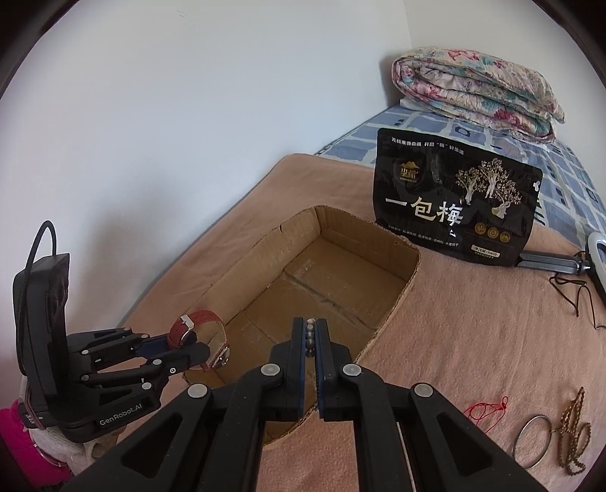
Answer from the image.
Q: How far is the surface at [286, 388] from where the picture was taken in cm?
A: Approximately 7.1 centimetres.
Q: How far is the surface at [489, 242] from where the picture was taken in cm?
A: Approximately 23.8 centimetres.
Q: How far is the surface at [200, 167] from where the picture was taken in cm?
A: Approximately 38.2 centimetres.
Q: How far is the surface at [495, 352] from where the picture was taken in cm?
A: Approximately 18.6 centimetres.
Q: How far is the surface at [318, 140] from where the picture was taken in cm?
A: Approximately 59.2 centimetres.
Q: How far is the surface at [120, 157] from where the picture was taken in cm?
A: Approximately 25.6 centimetres.
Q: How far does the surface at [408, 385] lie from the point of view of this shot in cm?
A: Approximately 19.8 centimetres.
